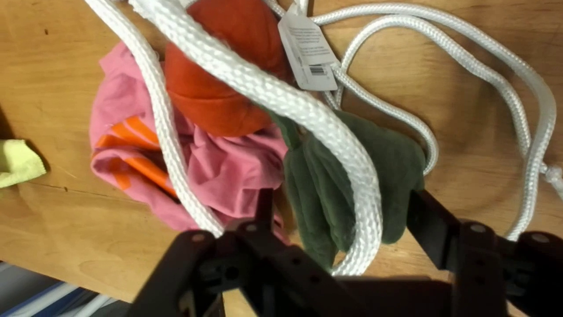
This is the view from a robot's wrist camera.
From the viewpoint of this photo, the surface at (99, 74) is 29 cm away.
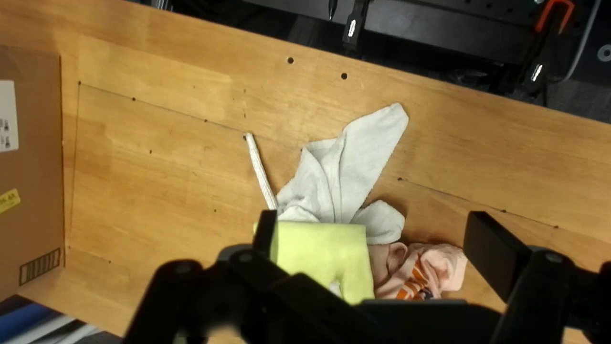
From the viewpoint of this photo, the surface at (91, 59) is 57 cm away.
